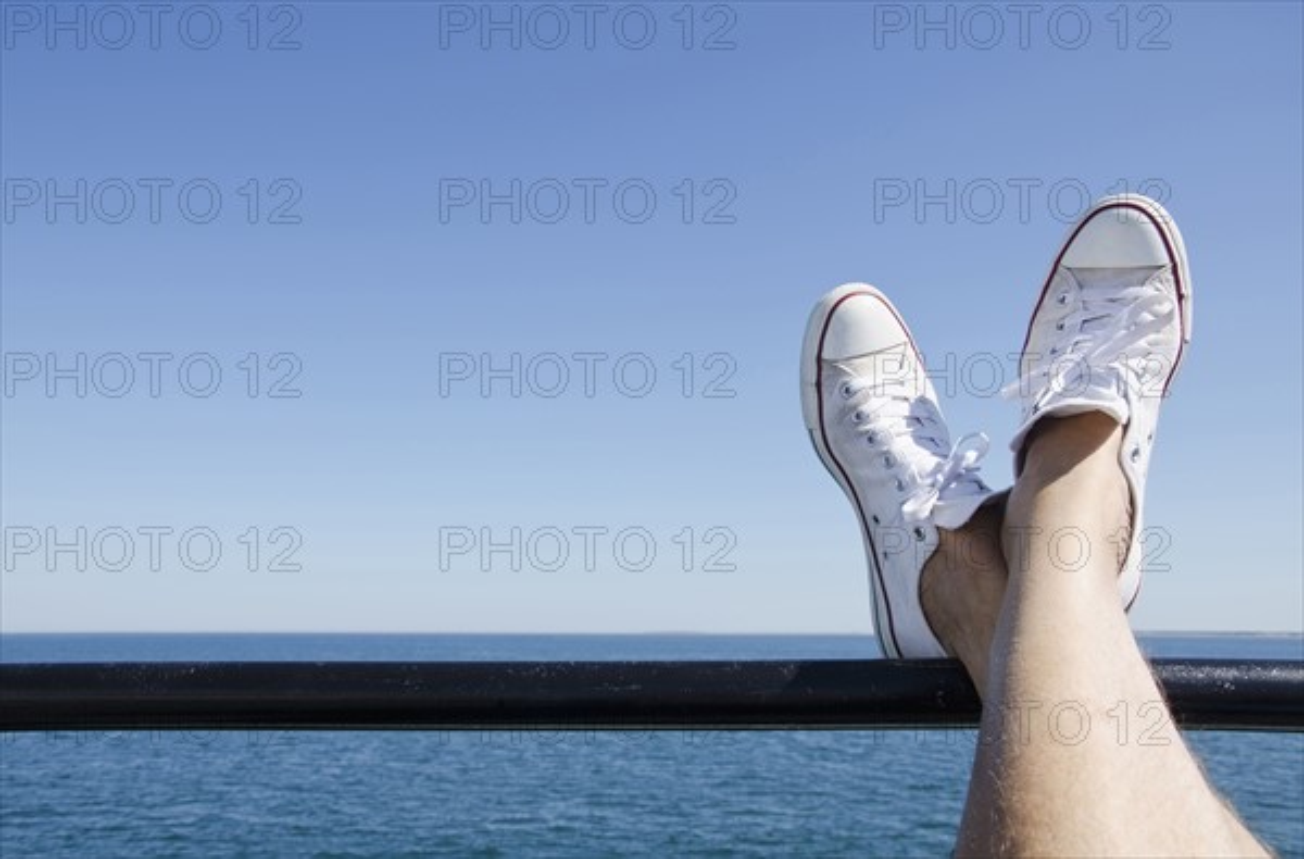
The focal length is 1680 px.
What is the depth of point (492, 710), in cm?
67.4
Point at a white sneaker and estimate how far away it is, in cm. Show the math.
Position in the image: (1109, 335)
Opposite edges: (1118, 196), (1126, 605)
Apparent size = √((1126 − 1118)² + (605 − 196)²) = 409 px
Physical size ≈ 27.0 cm
Depth = focal length × physical size ÷ apparent size = 1680 × 27.0 ÷ 409 = 110.9 cm
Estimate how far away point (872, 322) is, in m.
1.16
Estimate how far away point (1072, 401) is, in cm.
92.5
